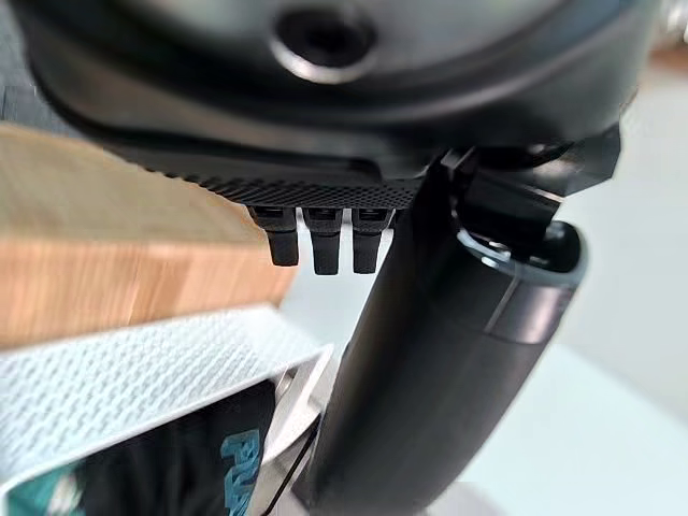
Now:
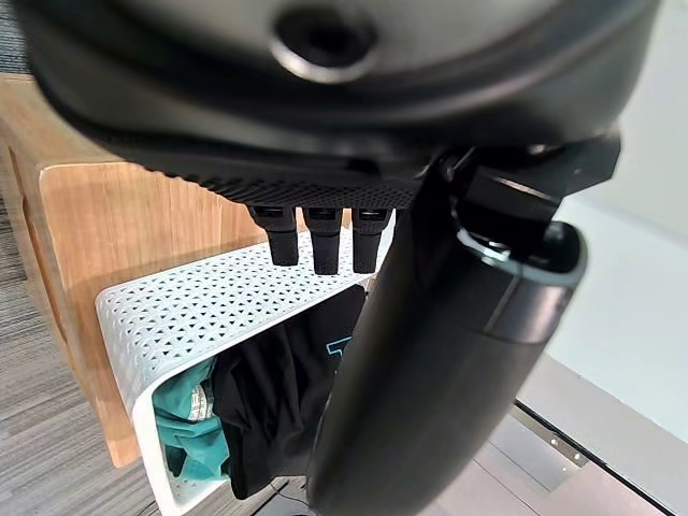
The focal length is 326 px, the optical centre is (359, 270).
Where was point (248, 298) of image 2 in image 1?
[144, 388]
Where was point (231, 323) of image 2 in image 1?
[120, 415]
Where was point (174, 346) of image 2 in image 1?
[43, 439]
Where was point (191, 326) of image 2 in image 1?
[69, 416]
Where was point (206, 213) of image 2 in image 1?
[123, 288]
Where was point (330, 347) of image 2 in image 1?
[224, 447]
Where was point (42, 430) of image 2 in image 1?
out of view
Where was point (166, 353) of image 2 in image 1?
[31, 445]
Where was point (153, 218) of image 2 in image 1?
[60, 290]
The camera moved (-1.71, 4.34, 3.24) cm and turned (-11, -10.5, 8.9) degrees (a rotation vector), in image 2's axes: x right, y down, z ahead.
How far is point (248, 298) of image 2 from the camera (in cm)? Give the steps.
Match in image 1: (144, 388)
Lens distortion: small
With the camera's turn undone = (144, 388) rotated by (11, 10.5, -8.9) degrees = (243, 337)
Disparity in y = 337 − 298 = 39 px
Pixels from centre = 337 − 270 = 67 px
Depth = (focal length × move down − pixels from centre × move ahead) / disparity = (326 × 4.34 − 67 × 3.24) / 39 = (1414.84 − 217.08) / 39 = 1197.76 / 39 = 30.7 cm
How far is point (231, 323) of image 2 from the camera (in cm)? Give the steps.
Match in image 1: (120, 415)
Lens distortion: small
With the camera's turn undone = (120, 415) rotated by (11, 10.5, -8.9) degrees = (230, 360)
Disparity in y = 360 − 323 = 37 px
Pixels from centre = 360 − 270 = 90 px
Depth = (focal length × move down − pixels from centre × move ahead) / disparity = (326 × 4.34 − 90 × 3.24) / 37 = (1414.84 − 291.6) / 37 = 1123.24 / 37 = 30.4 cm
